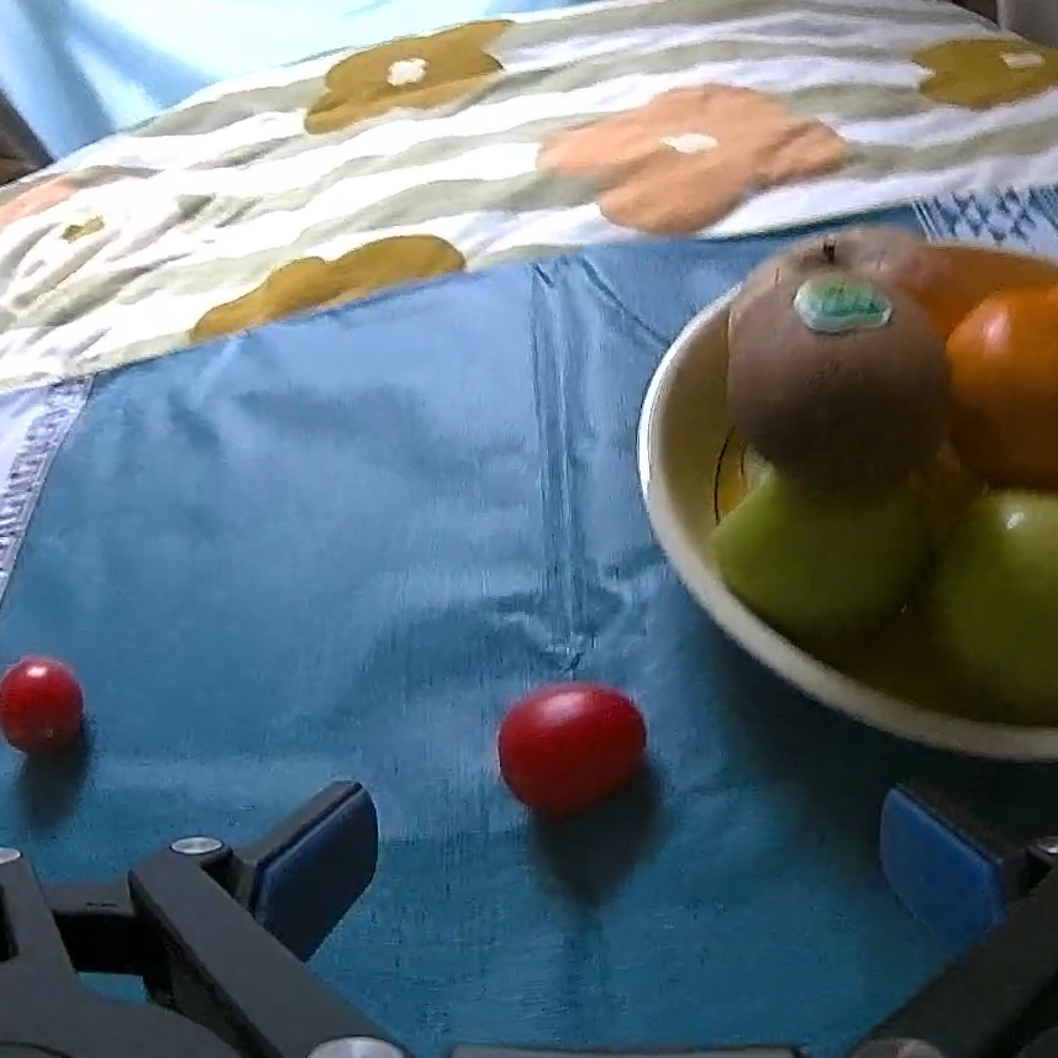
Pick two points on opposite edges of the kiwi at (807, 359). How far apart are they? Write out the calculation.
True size ≈ 4.7 cm
Opposite edges: (727, 359), (945, 359)
Size in the image = 945 - 727 = 218 px
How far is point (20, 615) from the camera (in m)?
0.298
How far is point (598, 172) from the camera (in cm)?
79.8
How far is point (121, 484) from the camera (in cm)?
33.4
